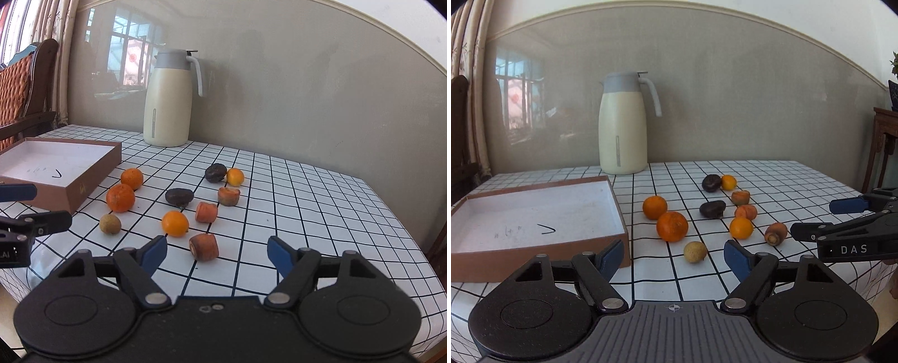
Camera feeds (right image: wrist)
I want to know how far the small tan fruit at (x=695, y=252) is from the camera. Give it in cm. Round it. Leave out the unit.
23
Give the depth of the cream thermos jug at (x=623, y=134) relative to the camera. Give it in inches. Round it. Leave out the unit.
20
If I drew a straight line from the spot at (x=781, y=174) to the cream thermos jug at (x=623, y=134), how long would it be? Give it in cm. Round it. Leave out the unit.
46
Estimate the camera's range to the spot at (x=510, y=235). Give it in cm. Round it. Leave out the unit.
25
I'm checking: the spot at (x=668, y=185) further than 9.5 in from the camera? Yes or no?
Yes.
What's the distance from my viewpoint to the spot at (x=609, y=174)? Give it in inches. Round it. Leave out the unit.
22
